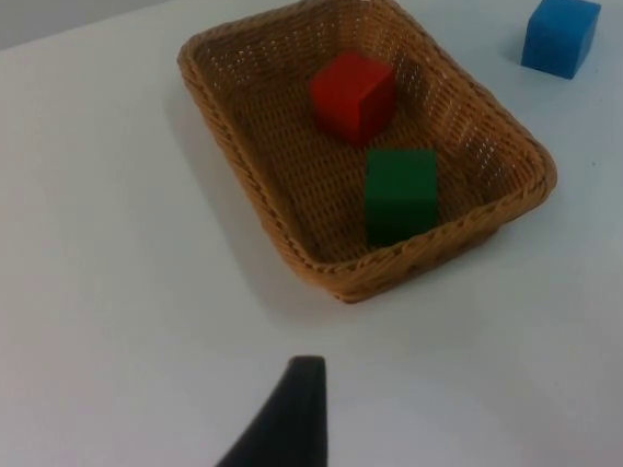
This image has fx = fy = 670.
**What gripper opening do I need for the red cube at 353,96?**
About 7.5 cm

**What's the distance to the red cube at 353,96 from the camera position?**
About 51.5 cm

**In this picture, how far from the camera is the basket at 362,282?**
About 41.1 cm

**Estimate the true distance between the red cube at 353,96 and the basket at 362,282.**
About 16.9 cm

